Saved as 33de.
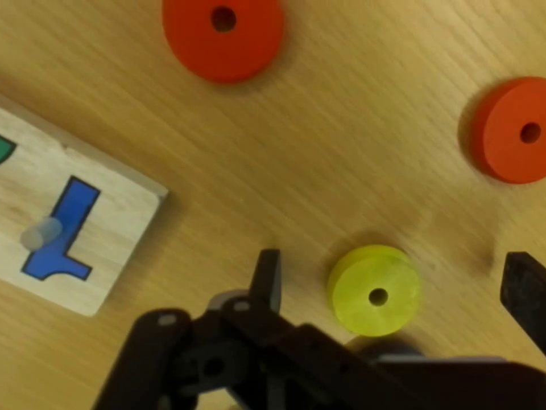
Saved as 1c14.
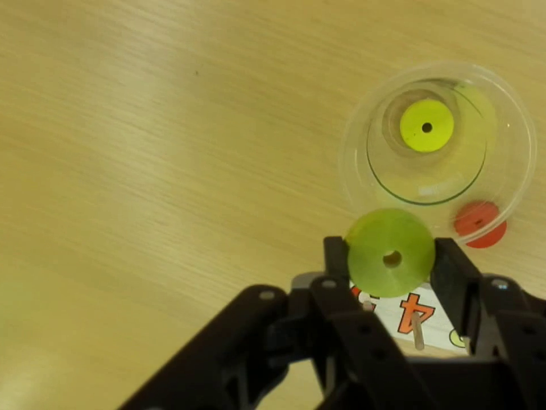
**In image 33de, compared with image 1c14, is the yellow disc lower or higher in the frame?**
Lower

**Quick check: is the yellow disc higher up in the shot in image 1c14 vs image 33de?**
Yes

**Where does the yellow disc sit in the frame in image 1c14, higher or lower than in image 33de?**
Higher

